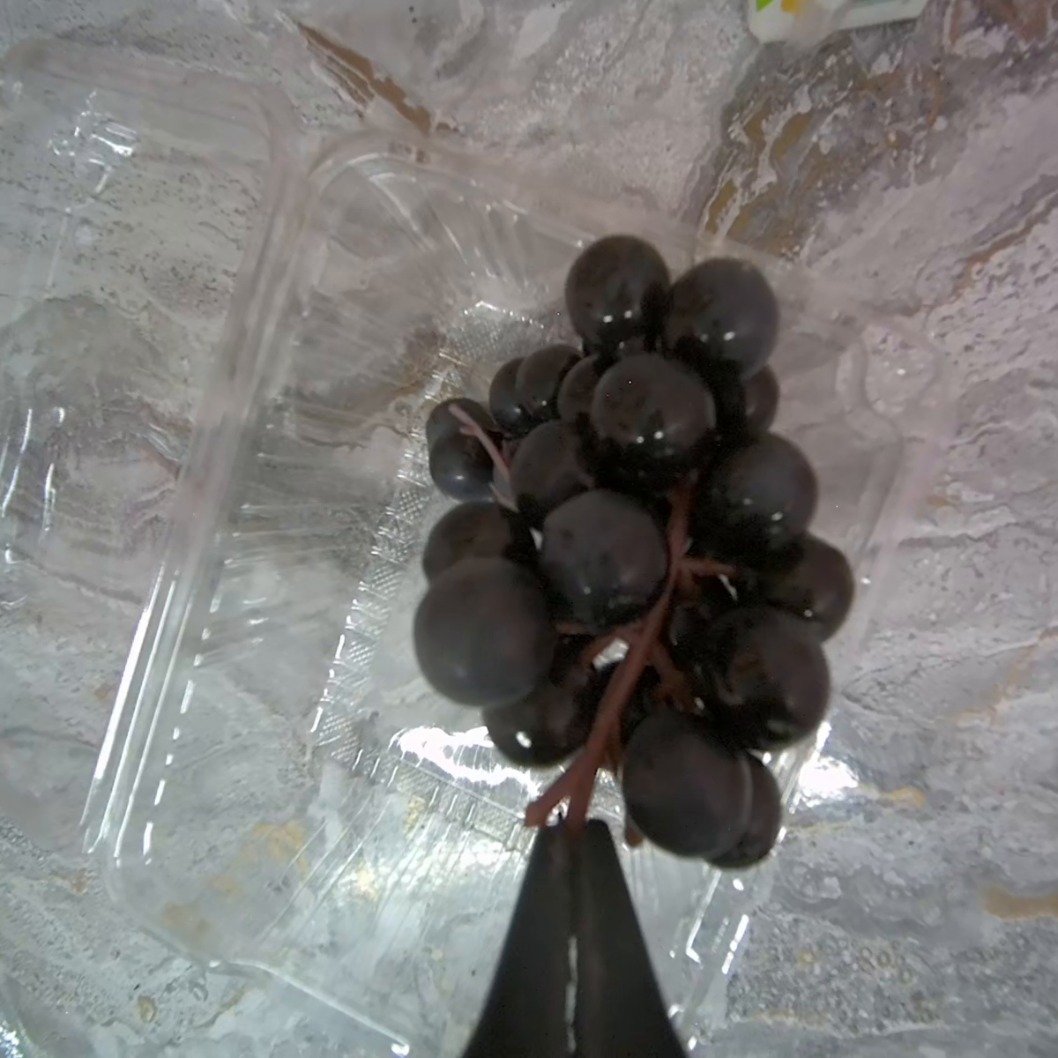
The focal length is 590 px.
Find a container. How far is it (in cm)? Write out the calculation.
Pixel: (307, 835)
Edge pixels: (207, 961), (502, 170)
Apparent size = sqrt((502 - 207)**2 + (961 - 170)**2) = 844 px
Physical size ~ 24.9 cm
Distance = focal length * physical size / apparent size = 590 * 24.9 / 844 = 17.4 cm
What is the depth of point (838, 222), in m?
0.157
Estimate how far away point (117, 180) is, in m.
0.181
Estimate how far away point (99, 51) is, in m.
0.178
